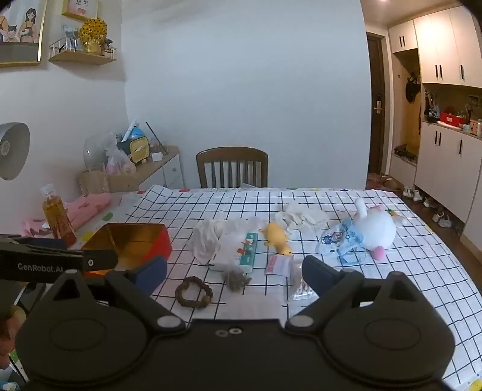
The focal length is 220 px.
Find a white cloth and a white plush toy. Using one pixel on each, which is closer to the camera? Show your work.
White cloth: at (308, 220), depth ≈ 51.2 cm
White plush toy: at (377, 226), depth ≈ 39.7 cm
Comparison: 39.7 < 51.2
Closer to the camera: white plush toy
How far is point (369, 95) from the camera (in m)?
1.151
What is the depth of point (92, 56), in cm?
75.3
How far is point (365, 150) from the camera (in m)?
1.322
